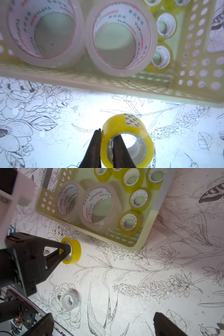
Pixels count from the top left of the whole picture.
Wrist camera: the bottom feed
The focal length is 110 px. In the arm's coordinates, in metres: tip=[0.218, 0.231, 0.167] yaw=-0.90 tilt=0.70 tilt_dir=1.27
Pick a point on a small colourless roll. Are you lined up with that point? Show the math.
Small colourless roll: pixel (74, 305)
Going straight down, the gripper lands at: (135, 291)
Error right in the image ≈ -0.158 m
Error up in the image ≈ -0.045 m
Image right, in the arm's axes = (cos(yaw), sin(yaw)) = (cos(-0.90), sin(-0.90)) = (0.622, -0.783)
Image up, in the arm's axes = (-sin(yaw), cos(yaw)) = (0.783, 0.622)
Move = error right × image right + error up × image up = -0.158 × (0.622, -0.783) + (-0.045) × (0.783, 0.622) = (-0.134, 0.096) m
New position = tip + move = (0.218, 0.231) + (-0.134, 0.096) = (0.084, 0.327) m
Length of the move = √((-0.134)² + 0.096²) = 0.165 m
Lined up (within 0.02 m)? 0.165 ≥ 0.02, so no
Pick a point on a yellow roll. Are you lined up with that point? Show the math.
Yellow roll: pixel (76, 252)
Going straight down, the gripper lands at: (135, 291)
Error right in the image ≈ -0.095 m
Error up in the image ≈ 0.075 m
Image right, in the arm's axes = (cos(yaw), sin(yaw)) = (cos(-0.90), sin(-0.90)) = (0.622, -0.783)
Image up, in the arm's axes = (-sin(yaw), cos(yaw)) = (0.783, 0.622)
Move = error right × image right + error up × image up = -0.095 × (0.622, -0.783) + 0.075 × (0.783, 0.622) = (0.000, 0.121) m
New position = tip + move = (0.218, 0.231) + (0.000, 0.121) = (0.218, 0.352) m
Length of the move = √(0.000² + 0.121²) = 0.121 m
Lined up (within 0.02 m)? 0.121 ≥ 0.02, so no
